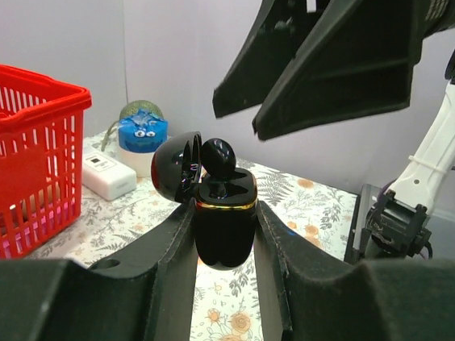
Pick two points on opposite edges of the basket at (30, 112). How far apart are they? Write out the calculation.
Actual span ~ 28.7 cm
Edge pixels: (34, 73), (34, 249)
Span in pixels = 249 - 73 = 176 px
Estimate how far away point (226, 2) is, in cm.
75.1
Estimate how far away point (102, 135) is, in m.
0.905
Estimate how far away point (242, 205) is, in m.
0.110
